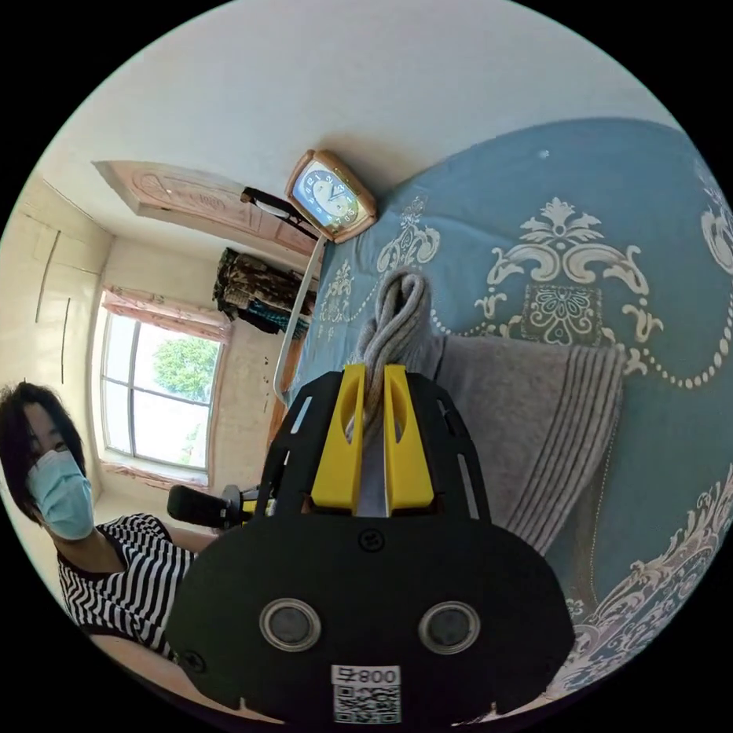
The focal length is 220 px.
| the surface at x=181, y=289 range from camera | 2.2 m |
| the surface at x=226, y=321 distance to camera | 2.5 m |
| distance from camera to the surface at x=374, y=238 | 0.7 m |
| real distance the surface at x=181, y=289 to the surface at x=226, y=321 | 0.8 m |
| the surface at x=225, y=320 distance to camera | 2.5 m |
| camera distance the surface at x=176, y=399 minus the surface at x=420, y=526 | 2.5 m |
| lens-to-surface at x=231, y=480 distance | 3.0 m |
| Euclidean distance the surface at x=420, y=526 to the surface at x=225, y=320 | 3.1 m |
